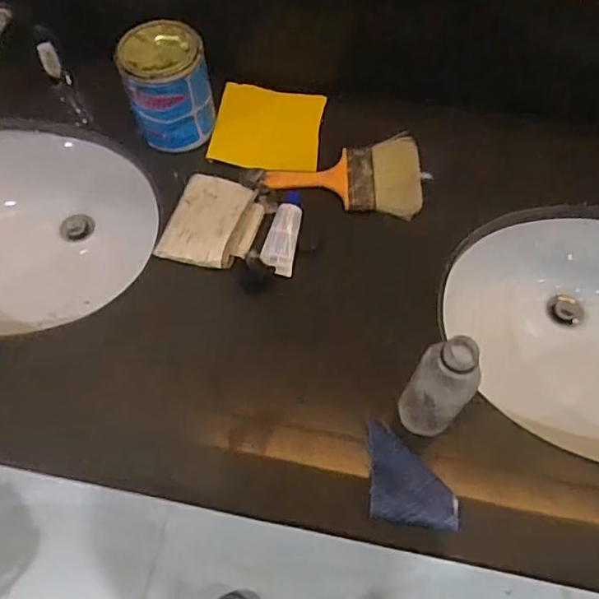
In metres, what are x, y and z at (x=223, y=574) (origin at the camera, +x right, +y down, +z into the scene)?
(-0.173, 0.624, 1.315)

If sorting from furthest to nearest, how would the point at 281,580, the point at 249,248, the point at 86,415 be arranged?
the point at 281,580 → the point at 249,248 → the point at 86,415

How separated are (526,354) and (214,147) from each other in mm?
535

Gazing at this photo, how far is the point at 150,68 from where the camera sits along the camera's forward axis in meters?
0.686

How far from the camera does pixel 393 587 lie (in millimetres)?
1299

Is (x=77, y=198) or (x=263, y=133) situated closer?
(x=263, y=133)

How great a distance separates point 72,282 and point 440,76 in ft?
2.260

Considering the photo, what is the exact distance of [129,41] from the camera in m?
0.701

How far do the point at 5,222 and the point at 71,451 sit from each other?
481mm

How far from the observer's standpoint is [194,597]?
4.255 ft

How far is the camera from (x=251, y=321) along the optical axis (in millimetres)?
687

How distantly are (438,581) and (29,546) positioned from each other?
94.9 centimetres

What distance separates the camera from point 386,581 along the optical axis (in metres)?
1.305

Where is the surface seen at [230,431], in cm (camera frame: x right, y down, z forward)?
(-7.5, 14.5, 63.6)

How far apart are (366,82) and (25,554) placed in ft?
4.222

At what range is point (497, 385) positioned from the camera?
82.5 cm

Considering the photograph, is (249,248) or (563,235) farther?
(563,235)

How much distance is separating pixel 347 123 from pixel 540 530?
728mm

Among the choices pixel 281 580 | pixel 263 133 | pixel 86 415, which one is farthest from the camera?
pixel 281 580

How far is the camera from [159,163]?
90.0 cm

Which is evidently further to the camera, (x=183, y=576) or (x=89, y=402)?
(x=183, y=576)

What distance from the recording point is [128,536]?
53.49 inches

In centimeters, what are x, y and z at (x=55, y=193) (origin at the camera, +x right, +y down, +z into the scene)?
(-40.8, -17.7, 97.1)
